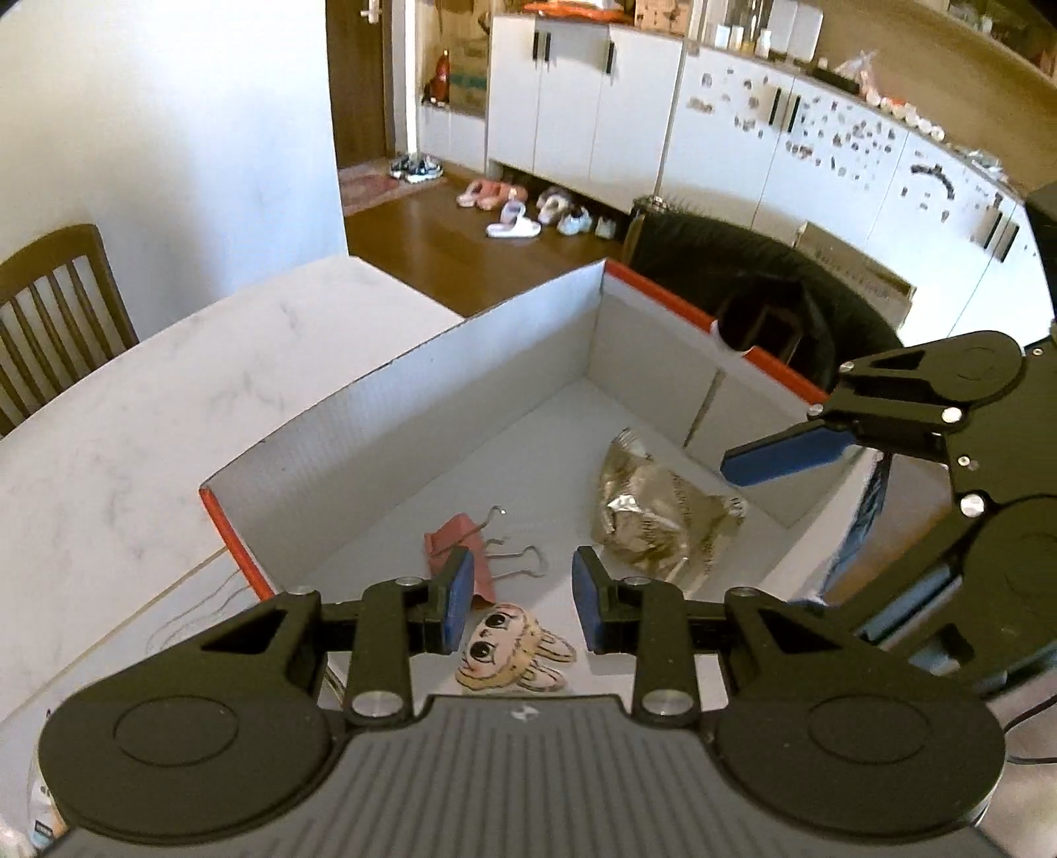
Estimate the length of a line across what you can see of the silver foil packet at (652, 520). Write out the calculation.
Actual span ~ 5.8 cm
Edges: (627, 562), (680, 477)
Apparent span = sqrt((680 - 627)**2 + (562 - 477)**2) = 100 px
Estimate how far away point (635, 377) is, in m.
0.346
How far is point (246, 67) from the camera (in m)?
0.694
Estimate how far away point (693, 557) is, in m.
0.263
